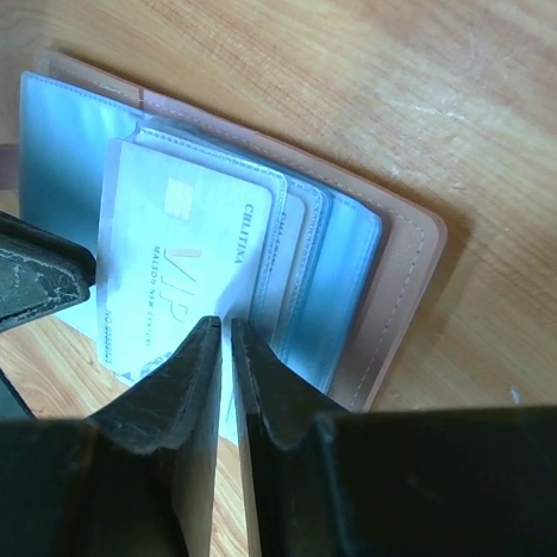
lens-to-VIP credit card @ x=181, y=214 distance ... 146 mm
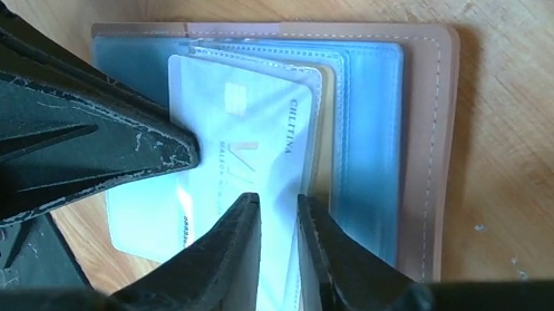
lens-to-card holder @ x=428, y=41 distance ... 123 mm
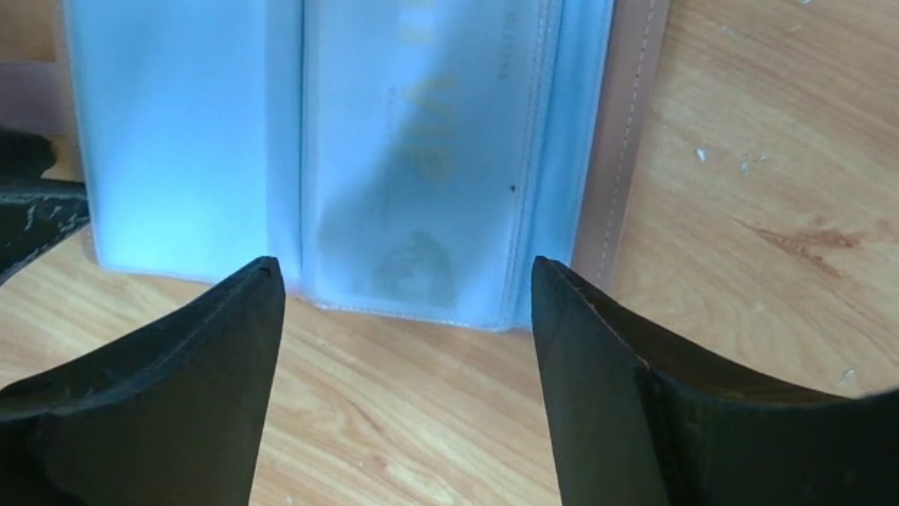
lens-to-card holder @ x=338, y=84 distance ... 154 mm
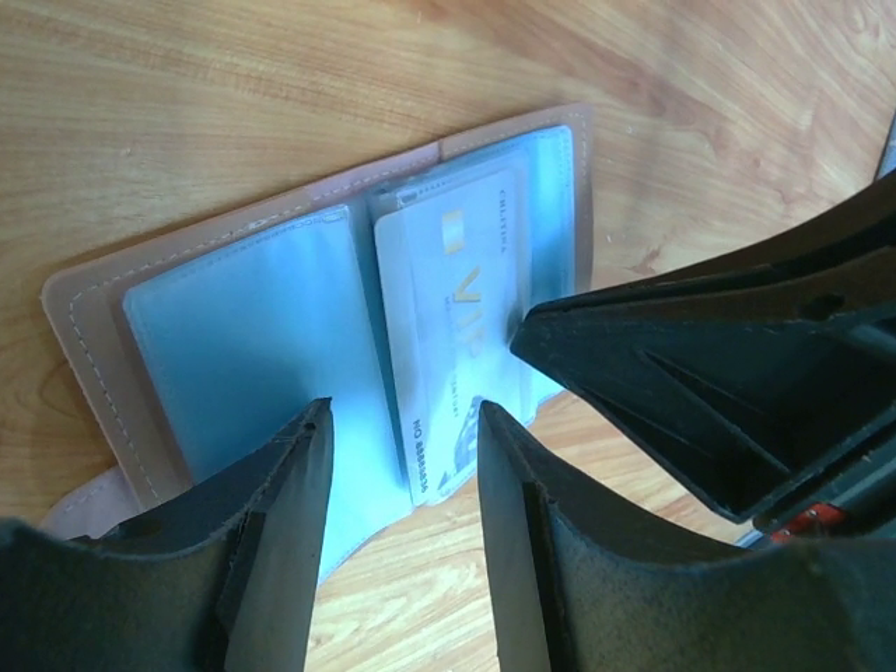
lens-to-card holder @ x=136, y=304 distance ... 117 mm
